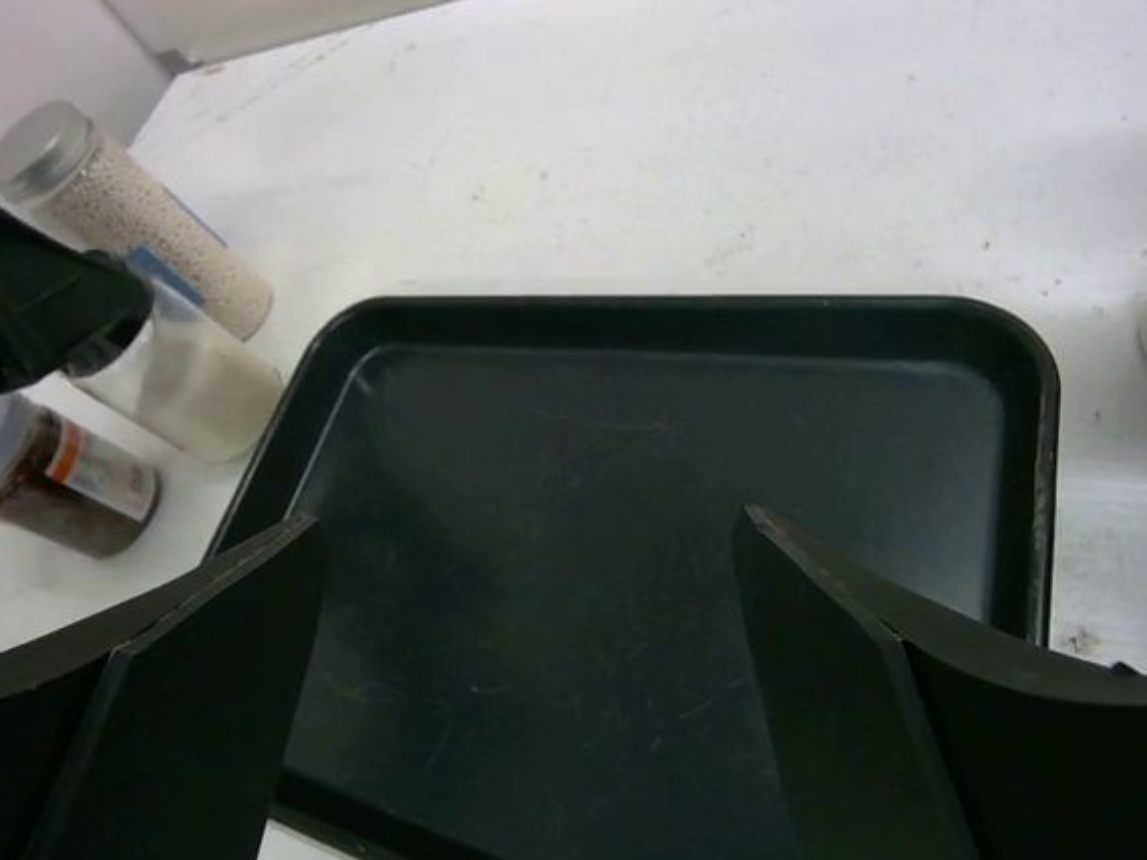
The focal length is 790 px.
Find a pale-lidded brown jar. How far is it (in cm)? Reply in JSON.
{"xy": [39, 470], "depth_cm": 38.5}
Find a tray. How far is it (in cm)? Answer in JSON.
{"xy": [673, 311], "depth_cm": 33.8}
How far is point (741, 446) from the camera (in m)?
0.318
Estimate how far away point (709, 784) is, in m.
0.260
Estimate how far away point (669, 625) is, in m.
0.293
